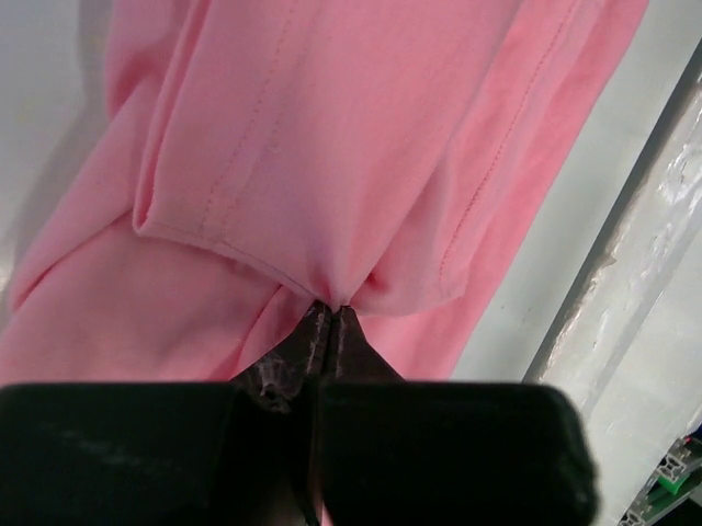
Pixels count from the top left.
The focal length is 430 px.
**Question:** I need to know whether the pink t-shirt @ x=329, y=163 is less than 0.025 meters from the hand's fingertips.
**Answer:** no

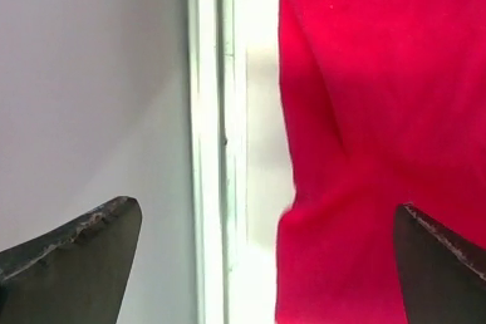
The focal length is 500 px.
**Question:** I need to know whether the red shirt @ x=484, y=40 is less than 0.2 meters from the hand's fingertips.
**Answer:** yes

